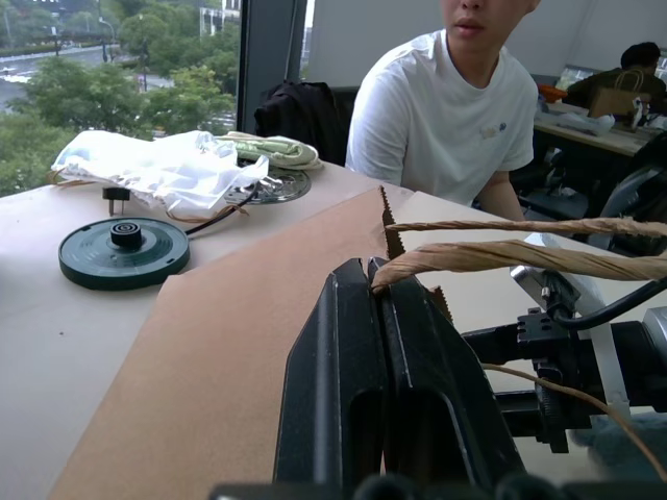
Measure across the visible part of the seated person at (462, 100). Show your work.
True size ≈ 39.3 cm
Edges: (361, 85), (536, 111)
Size in the image = sqrt((536 - 361)^2 + (111 - 85)^2) = 177 px
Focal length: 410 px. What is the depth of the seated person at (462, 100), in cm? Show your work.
Distance = focal length * true size / size in the image = 410 * 39.3 / 177 = 91.0 cm
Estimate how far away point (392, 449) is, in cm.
6.4
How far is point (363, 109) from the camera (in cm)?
85.5
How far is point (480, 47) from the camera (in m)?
0.786
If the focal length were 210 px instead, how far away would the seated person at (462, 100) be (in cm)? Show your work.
Distance = focal length * true size / size in the image = 210 * 39.3 / 177 = 46.6 cm
